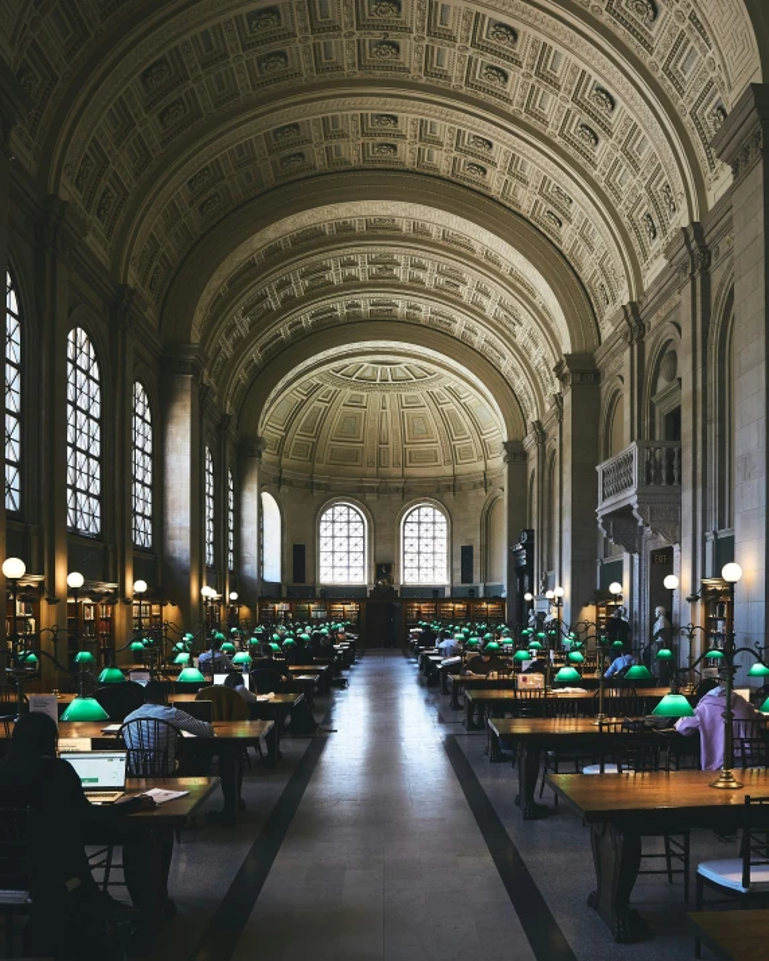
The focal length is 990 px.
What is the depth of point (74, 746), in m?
8.516
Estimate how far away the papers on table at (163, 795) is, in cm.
665.8
